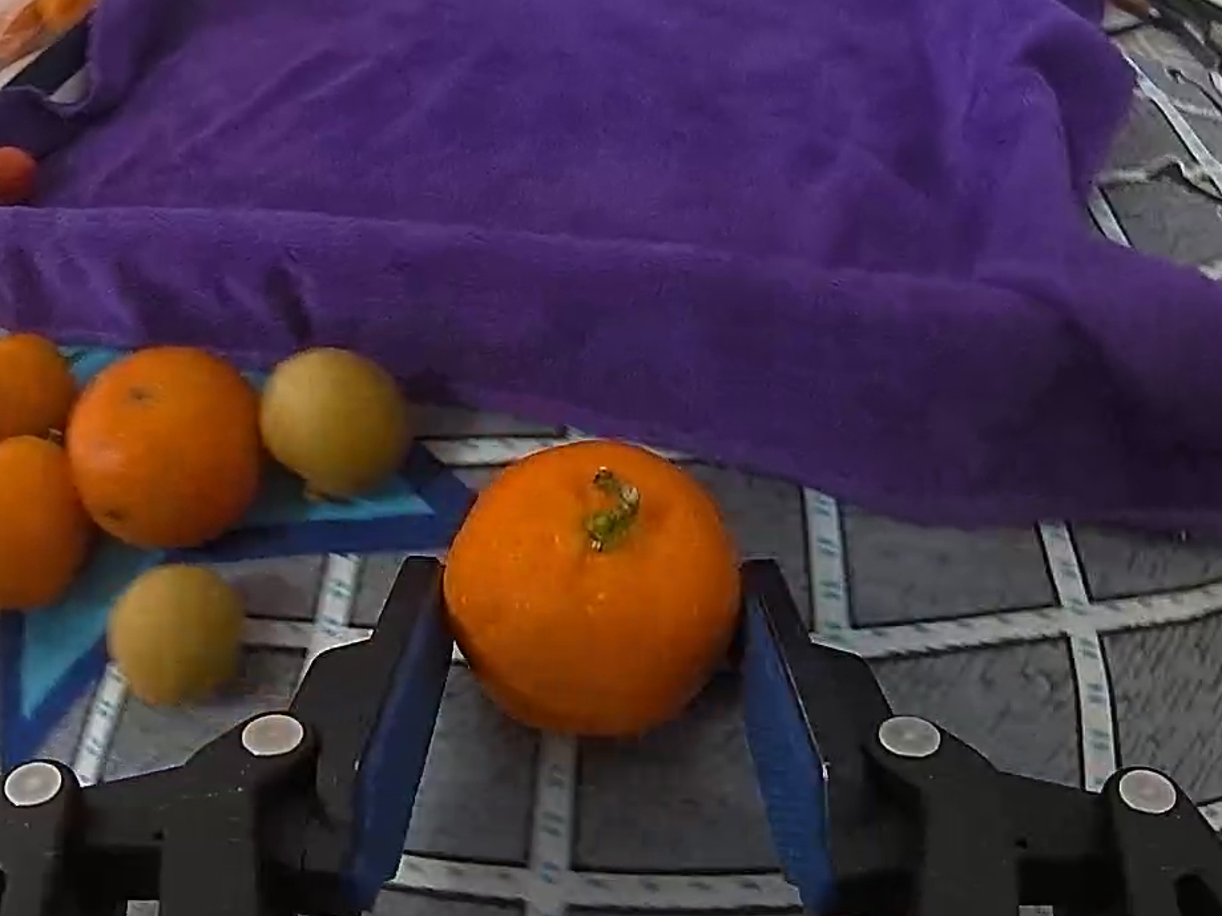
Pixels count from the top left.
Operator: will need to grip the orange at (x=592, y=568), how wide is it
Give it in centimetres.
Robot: 3.8 centimetres
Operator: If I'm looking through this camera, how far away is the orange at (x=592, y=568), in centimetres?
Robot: 9.8 centimetres
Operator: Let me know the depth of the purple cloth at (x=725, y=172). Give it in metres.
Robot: 0.189 metres
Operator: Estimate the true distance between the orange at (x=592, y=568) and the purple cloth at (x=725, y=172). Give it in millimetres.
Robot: 120 millimetres
